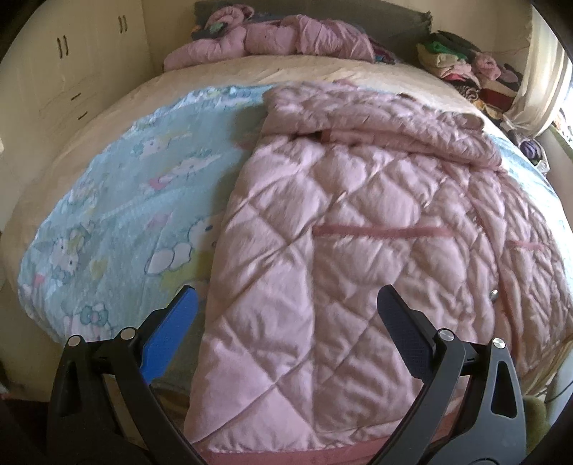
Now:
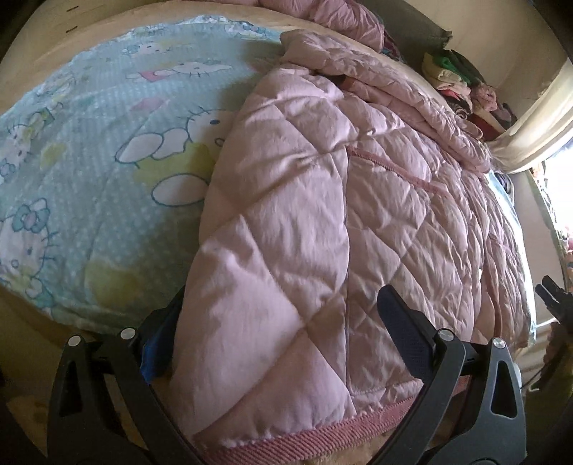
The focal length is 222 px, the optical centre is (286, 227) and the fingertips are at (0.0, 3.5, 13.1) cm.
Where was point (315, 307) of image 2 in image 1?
[282, 370]
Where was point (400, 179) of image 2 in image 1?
[369, 242]
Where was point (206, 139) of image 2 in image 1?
[205, 245]
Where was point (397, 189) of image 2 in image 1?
[360, 257]
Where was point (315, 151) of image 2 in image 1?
[280, 244]
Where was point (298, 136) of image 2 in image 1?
[266, 233]
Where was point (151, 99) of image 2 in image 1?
[159, 215]
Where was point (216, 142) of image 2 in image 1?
[213, 246]
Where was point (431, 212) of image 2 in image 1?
[409, 262]
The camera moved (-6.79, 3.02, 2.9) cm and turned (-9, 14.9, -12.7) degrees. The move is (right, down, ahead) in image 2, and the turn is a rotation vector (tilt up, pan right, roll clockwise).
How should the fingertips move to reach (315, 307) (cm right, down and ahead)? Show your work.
In image 1: (282, 370)
Lens distortion: significant, but it mostly cancels in the depth
Corrected for the turn = (282, 370) rotated by (9, -14.9, 12.7) degrees = (198, 321)
Disparity in x = 198 - 315 = -117 px
Pixels from centre = 198 - 286 = -88 px
Depth = (focal length * move right - pixels from centre * move ahead) / disparity = (222 * (-6.79) - (-88) * 2.9) / (-117) = (-1507.38 - (-255.2)) / (-117) = -1252.18 / (-117) = 10.7 cm
Right of the camera: about 1.5 cm
Down from the camera: about 4.1 cm
Offset = (right, down, depth) - fingertips = (1.5, 4.1, 10.7) - (0.0, 3.5, 13.1) = (1.5, 0.6, -2.4) cm
Between the fingers? yes
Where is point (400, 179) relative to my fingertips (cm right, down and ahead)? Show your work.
In image 1: (369, 242)
Lens distortion: too large to triangulate
Depth: about 15.0 cm
Right of the camera: about 8.7 cm
Down from the camera: about -3.7 cm
Offset = (right, down, depth) - fingertips = (8.7, -3.7, 15.0) - (0.0, 3.5, 13.1) = (8.7, -7.2, 1.9) cm
Between the fingers? no
